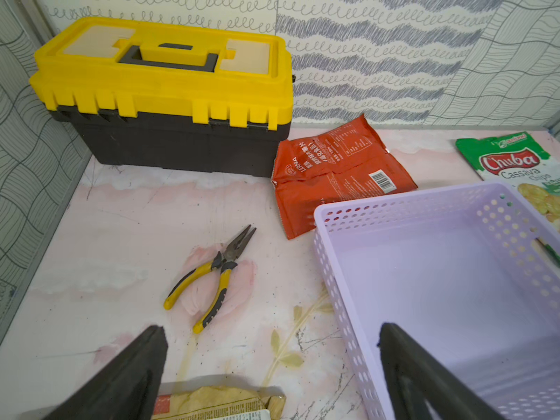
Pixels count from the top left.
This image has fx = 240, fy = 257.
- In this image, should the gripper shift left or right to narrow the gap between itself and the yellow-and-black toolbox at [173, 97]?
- left
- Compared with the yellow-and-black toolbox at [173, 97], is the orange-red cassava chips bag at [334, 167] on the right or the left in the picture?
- right
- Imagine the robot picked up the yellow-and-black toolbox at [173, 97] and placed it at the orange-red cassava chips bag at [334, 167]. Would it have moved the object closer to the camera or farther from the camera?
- farther
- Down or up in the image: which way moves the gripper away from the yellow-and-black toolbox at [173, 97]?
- down
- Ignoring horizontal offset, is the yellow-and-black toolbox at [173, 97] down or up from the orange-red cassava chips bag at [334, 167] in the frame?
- up
